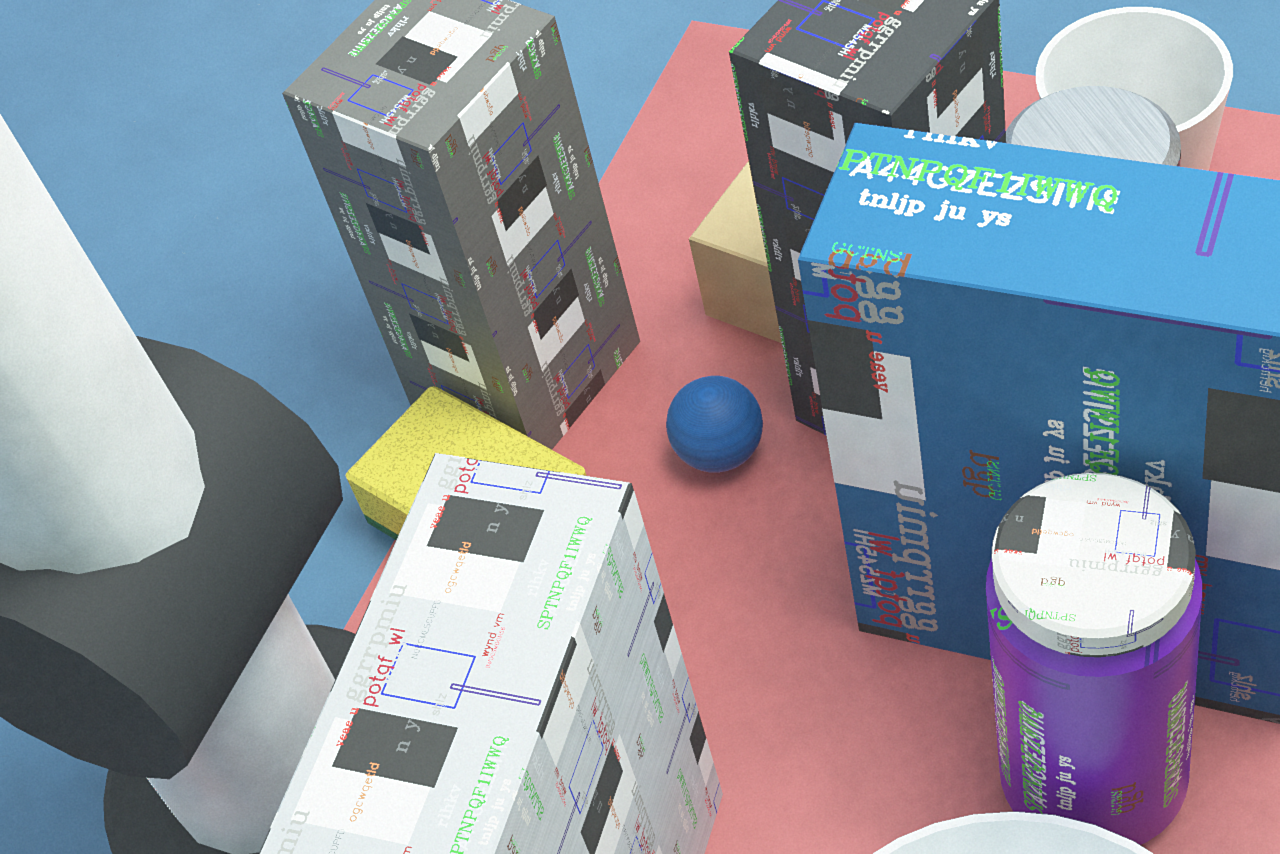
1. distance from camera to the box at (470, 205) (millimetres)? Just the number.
778
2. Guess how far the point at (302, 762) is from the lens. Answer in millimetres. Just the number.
587
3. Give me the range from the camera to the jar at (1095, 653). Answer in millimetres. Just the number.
637
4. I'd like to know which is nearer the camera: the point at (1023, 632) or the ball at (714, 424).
point at (1023, 632)
